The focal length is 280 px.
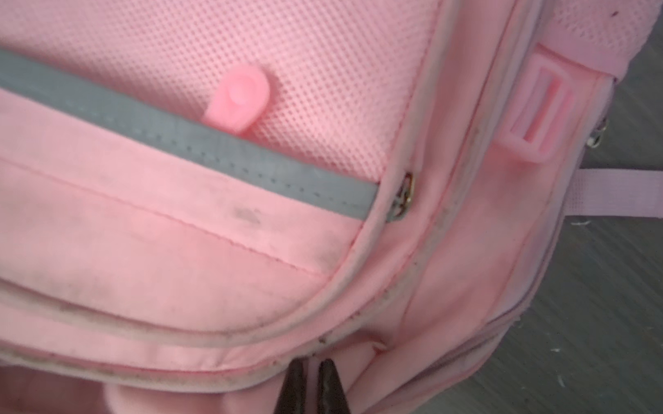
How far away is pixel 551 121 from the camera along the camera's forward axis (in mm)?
127

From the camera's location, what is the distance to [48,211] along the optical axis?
70 millimetres

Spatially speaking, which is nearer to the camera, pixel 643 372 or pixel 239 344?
pixel 239 344

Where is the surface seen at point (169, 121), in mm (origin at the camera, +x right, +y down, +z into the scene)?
(-39, -19, 65)

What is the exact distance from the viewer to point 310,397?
84 mm

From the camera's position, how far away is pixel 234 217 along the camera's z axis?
7.3 cm

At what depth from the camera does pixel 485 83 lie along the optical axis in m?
0.09

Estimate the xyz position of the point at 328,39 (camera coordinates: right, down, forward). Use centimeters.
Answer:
(-0.1, -3.6, 6.5)

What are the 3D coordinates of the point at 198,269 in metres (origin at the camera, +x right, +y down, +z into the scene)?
(-0.038, 0.017, 0.077)

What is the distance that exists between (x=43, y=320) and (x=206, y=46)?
0.09m

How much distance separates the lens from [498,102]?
91mm

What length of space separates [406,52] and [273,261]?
61 mm

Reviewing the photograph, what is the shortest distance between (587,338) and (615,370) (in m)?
0.03

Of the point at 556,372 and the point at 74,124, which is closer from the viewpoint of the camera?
the point at 74,124

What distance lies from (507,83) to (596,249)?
5.66 inches

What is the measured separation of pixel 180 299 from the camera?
3.05 inches

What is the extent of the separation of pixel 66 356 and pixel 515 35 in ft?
0.54

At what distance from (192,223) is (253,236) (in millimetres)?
17

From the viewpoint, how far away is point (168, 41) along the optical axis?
0.07 m

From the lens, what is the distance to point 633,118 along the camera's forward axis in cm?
18.0
